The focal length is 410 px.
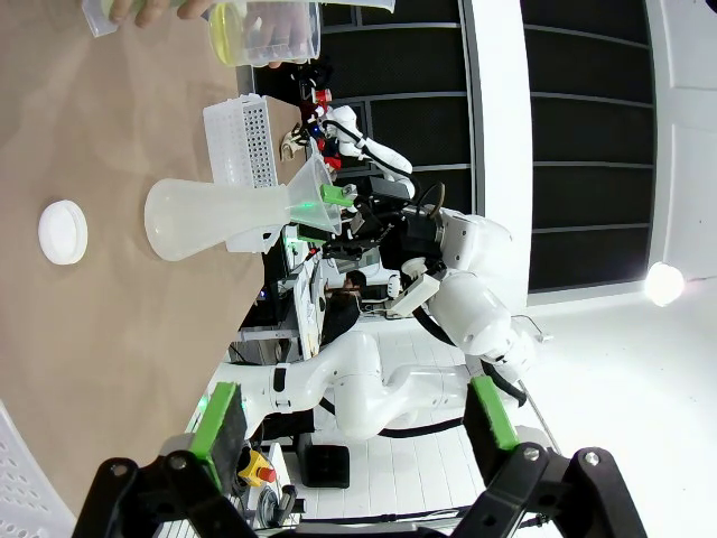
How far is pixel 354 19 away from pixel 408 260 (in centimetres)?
446.2

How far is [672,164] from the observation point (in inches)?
161.45

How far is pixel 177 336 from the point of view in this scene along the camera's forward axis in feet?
1.613

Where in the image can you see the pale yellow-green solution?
[229,34]

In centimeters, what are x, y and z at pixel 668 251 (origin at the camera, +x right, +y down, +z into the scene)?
(442.4, -35.2, 454.5)

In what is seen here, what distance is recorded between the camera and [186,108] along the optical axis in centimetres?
55.3

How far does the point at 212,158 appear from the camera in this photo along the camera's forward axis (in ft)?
2.153

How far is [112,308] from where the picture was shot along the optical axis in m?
0.349

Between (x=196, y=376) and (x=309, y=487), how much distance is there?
2741 mm

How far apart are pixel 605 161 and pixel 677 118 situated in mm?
1293

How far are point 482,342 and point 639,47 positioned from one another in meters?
5.623

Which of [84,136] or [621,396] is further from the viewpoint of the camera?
[621,396]

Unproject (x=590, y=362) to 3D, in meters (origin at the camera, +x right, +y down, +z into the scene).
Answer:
(2.459, 0.903, 3.702)

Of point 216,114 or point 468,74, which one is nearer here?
point 216,114

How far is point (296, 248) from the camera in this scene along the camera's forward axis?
198.2 centimetres

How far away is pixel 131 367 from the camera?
37.1cm

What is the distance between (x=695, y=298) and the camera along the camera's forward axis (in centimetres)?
408.9

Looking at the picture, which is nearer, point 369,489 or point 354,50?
point 369,489
